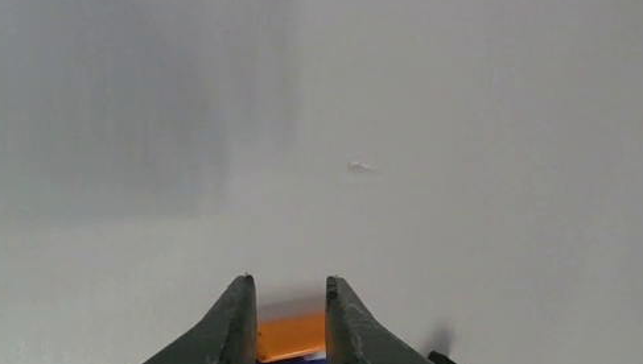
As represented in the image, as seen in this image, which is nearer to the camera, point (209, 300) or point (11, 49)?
point (11, 49)

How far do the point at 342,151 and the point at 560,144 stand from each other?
10.4 cm

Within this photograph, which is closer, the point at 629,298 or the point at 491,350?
the point at 491,350

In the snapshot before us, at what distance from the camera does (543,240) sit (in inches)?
9.54

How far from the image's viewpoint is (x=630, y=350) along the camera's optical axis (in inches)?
12.54

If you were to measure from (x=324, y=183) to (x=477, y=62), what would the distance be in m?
0.068

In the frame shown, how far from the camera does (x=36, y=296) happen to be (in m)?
0.136

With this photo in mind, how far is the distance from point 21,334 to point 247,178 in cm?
7.1

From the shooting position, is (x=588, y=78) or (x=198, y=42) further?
(x=588, y=78)

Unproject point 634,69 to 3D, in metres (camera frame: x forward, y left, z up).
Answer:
(0.241, -0.128, 0.046)

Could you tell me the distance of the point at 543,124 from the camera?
22.0cm

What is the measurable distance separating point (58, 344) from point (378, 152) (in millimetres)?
108

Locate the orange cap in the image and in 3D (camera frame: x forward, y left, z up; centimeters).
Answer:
(291, 334), at (17.8, 1.0, -4.9)

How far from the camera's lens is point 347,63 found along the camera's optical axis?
0.166 m

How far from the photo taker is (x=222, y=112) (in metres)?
0.149

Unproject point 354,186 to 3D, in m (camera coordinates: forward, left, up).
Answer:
(0.180, -0.010, -0.002)

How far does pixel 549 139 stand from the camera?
0.740 feet

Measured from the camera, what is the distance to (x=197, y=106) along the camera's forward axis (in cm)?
14.5
